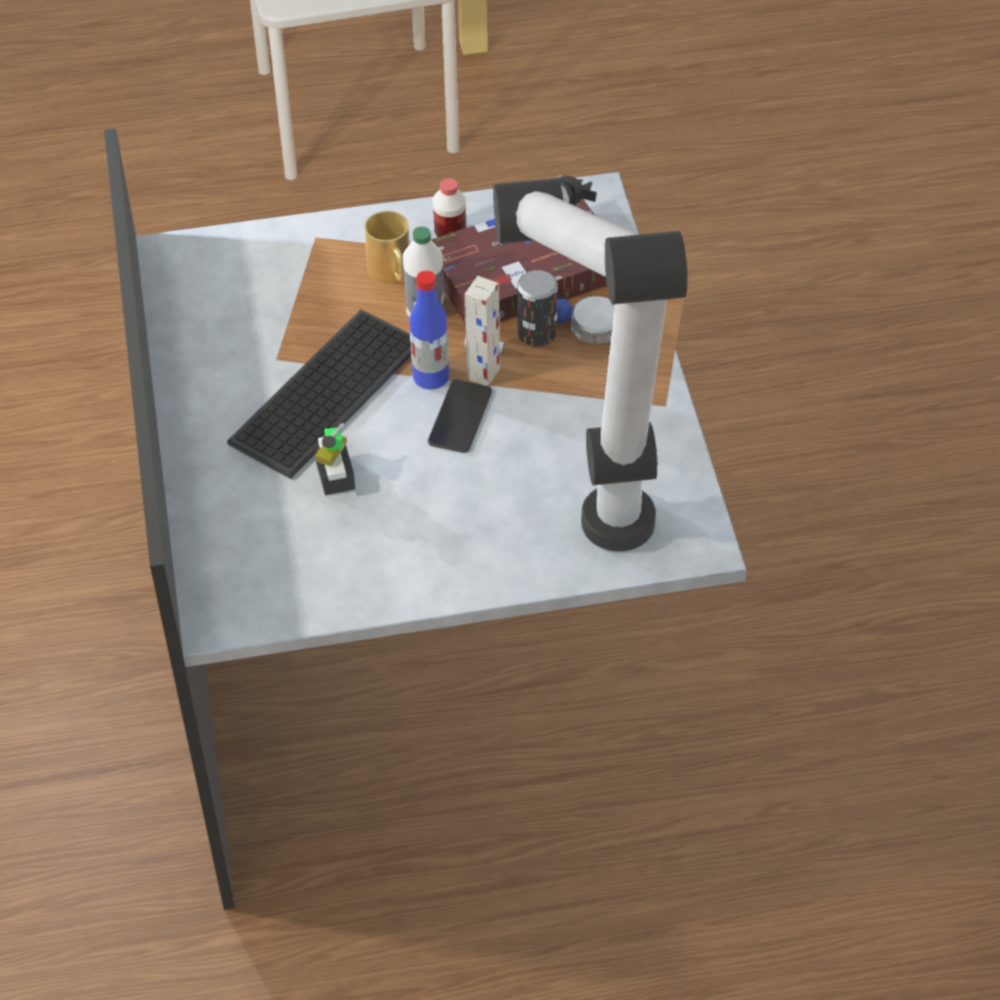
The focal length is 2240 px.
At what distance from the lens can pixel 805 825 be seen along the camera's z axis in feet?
13.17

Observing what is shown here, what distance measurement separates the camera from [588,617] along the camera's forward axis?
4.31 metres

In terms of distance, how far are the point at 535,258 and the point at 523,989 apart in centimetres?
124.6

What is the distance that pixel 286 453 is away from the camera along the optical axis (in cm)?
358.1

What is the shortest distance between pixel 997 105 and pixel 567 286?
6.179 feet

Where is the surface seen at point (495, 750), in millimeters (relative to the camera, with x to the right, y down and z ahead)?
(-8, 462, 4122)

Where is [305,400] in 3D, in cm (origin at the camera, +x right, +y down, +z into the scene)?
(-31.8, -16.3, 365.3)

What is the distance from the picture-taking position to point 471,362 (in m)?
3.66

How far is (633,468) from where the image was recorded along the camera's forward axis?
10.952 feet

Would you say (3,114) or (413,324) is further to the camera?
(3,114)

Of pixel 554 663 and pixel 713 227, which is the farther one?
pixel 713 227

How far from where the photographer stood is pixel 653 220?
501.4 centimetres

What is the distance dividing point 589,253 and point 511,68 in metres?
2.45

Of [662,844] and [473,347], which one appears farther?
[662,844]

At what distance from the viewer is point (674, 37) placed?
5.42 meters

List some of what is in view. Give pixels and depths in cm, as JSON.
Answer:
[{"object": "box", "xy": [482, 330], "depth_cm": 359.2}, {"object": "keyboard", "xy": [323, 393], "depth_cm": 366.3}]

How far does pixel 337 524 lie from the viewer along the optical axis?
3.51 m

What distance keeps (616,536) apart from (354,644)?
0.98m
